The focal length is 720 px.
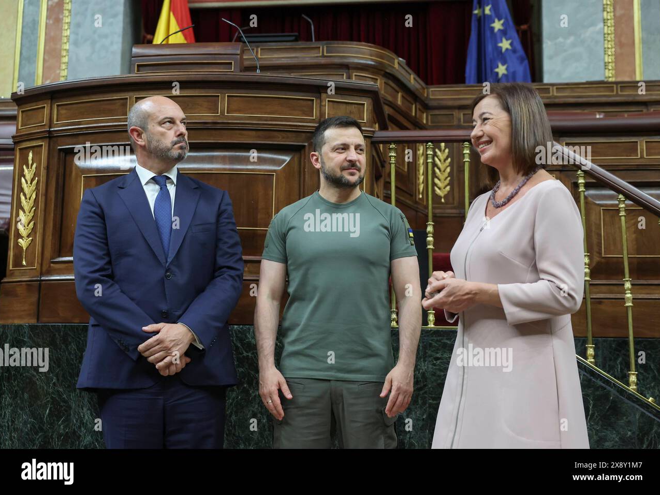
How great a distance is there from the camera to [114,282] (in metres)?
2.16

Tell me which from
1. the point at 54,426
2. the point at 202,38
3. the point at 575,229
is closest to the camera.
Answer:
the point at 575,229

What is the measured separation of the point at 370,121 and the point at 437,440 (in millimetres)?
1914

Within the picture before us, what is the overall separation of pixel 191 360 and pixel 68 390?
3.19 feet

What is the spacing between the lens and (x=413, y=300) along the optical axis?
212cm

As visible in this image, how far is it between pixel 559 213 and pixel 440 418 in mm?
574

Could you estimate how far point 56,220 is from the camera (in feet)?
10.5

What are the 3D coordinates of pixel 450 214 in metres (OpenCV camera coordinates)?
(0.97, -0.27, 5.81)

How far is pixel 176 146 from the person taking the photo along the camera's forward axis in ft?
7.76

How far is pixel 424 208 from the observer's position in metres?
5.97

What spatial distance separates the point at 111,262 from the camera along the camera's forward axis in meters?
2.21

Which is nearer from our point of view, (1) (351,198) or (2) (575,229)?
(2) (575,229)

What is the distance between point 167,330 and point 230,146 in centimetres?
138

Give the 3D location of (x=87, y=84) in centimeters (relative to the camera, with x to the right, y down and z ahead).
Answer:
(-113, -76, 334)

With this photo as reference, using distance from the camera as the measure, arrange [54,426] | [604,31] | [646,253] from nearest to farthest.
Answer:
[54,426] → [646,253] → [604,31]

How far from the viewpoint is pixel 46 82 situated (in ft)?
25.1

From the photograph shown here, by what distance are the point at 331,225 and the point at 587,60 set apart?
579cm

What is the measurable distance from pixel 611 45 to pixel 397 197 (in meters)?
3.20

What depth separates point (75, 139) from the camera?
130 inches

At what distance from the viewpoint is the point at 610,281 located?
399cm

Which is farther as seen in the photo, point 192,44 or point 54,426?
point 192,44

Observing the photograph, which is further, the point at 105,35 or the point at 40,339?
the point at 105,35

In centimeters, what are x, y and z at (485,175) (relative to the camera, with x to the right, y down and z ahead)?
(43, -20, 199)
